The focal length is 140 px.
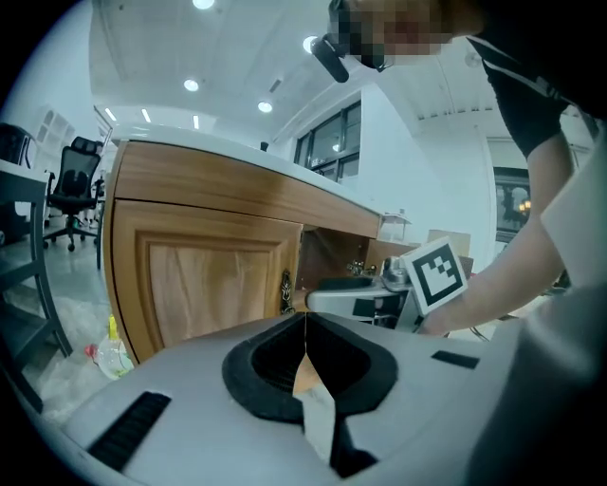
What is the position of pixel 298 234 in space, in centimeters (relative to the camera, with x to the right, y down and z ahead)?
(-1.0, -0.8, 24.6)

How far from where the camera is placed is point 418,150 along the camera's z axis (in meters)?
1.759

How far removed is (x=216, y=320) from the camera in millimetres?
188

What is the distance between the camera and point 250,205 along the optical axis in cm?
19.4

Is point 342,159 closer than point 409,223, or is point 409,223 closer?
point 409,223

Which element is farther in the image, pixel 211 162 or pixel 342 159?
pixel 342 159

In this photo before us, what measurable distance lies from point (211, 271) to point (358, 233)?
333mm

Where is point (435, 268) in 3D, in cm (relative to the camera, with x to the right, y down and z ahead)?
(14.3, 3.1, 12.1)

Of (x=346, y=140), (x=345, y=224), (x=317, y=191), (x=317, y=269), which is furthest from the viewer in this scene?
(x=346, y=140)

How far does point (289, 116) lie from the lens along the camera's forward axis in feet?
15.134

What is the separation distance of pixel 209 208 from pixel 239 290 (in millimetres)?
131

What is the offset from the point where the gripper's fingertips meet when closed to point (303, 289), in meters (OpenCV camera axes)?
(-0.008, 0.180, 0.538)

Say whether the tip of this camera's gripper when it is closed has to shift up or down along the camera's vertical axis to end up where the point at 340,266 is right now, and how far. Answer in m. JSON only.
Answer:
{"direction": "down", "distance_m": 0.045}

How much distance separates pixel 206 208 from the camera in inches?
6.43

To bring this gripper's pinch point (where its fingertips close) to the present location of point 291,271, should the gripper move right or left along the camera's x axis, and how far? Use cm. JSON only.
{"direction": "left", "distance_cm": 2.9}

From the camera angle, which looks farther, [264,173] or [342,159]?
[342,159]

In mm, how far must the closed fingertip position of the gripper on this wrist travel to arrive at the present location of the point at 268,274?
133

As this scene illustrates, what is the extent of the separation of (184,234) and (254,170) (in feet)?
0.428

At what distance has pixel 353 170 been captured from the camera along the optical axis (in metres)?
3.280

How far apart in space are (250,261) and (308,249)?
0.455m

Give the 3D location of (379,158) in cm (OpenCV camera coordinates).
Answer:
(148.0, -159.1, 236.8)

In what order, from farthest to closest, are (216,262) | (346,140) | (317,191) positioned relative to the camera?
(346,140) > (317,191) > (216,262)

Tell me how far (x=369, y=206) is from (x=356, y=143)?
3877 millimetres

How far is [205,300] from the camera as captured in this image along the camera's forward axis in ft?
0.580

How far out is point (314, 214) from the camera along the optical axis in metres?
0.263

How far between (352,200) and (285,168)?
0.177 m

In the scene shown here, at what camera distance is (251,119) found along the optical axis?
4.671 m
